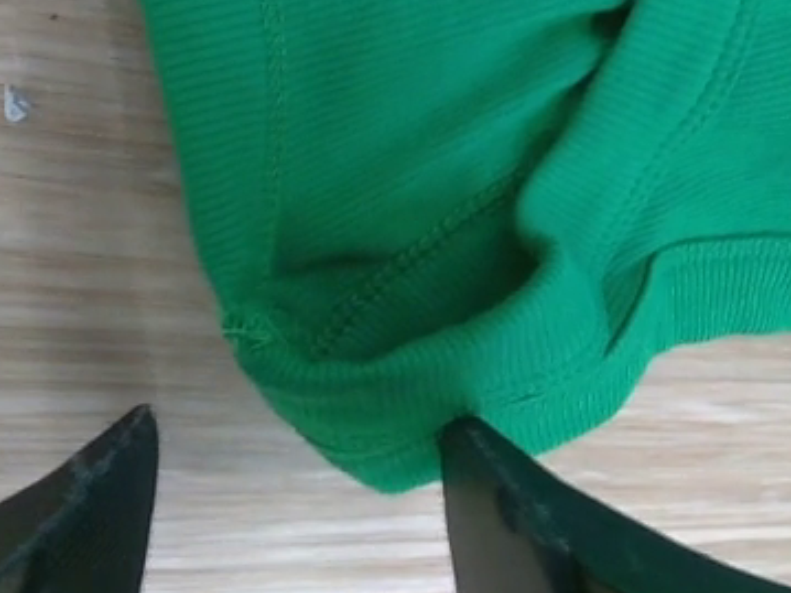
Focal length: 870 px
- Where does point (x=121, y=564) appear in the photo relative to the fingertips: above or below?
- Point (x=121, y=564) appears below the fingertips in the photo.
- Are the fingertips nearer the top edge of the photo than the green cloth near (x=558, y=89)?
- No.
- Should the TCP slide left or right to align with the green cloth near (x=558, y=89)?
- Right, that's it.
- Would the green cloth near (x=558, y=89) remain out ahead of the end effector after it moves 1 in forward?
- yes
